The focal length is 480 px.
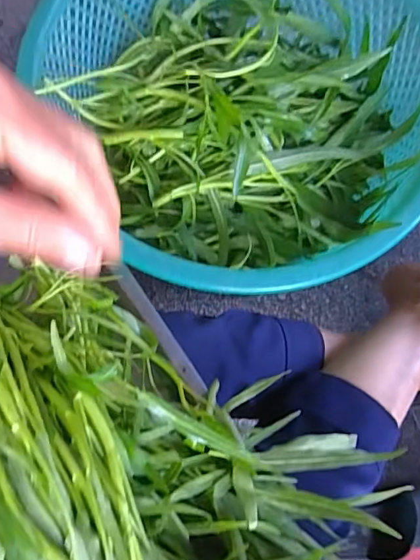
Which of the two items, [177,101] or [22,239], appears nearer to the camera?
[22,239]

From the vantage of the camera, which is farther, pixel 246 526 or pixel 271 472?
pixel 271 472

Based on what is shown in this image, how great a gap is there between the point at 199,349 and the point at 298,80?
248mm

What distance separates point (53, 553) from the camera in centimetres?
21.2

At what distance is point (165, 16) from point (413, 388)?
419 millimetres

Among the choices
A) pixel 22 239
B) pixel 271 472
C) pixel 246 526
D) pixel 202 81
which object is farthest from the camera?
pixel 202 81

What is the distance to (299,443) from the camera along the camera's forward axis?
1.012 ft

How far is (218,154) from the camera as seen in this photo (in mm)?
414

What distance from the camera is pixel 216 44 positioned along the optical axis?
1.484 feet

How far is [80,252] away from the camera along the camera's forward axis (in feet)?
0.69

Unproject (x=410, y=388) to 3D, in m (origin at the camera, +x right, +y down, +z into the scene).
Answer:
(0.189, 0.104, 0.444)

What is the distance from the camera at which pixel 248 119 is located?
0.41 metres

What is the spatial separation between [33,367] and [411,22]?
41.5 centimetres

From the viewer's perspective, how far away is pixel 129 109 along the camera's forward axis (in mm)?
414

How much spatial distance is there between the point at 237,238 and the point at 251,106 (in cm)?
10.9

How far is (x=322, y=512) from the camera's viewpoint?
9.98 inches

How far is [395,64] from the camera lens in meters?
0.46

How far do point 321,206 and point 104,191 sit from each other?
0.25m

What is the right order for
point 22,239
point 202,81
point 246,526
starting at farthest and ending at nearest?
point 202,81 > point 246,526 > point 22,239

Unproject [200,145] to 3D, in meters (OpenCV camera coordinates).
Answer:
(-0.008, -0.110, 0.412)

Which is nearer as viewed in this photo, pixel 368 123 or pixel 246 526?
pixel 246 526

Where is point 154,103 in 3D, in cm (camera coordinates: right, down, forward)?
(-4.8, -14.8, 42.6)

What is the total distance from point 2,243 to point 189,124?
0.25m
